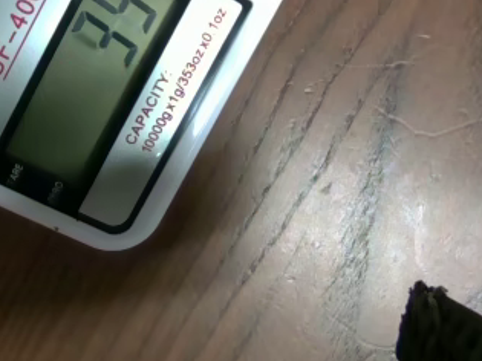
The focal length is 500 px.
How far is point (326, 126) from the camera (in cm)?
14.6
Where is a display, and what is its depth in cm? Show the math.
Location: (124, 8)
Edge pixels: (54, 54), (133, 94)
Size in pixels = sqrt((133 - 54)**2 + (94 - 54)**2) = 89 px
Real size ~ 2.1 cm
Distance = focal length * real size / size in pixels = 500 * 2.1 / 89 = 11.8 cm
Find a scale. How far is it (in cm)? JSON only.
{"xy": [22, 45], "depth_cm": 11.6}
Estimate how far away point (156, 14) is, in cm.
12.1
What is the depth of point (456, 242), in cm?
15.5
